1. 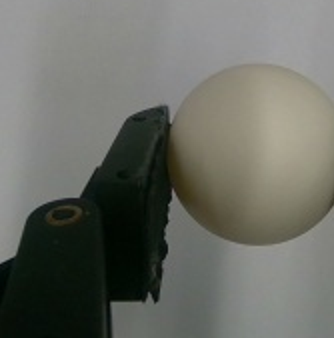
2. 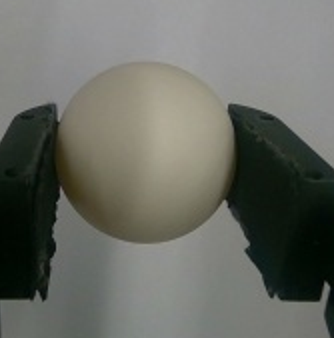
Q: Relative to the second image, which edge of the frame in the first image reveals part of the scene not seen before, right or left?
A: Left.
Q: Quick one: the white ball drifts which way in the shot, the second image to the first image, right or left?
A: Right.
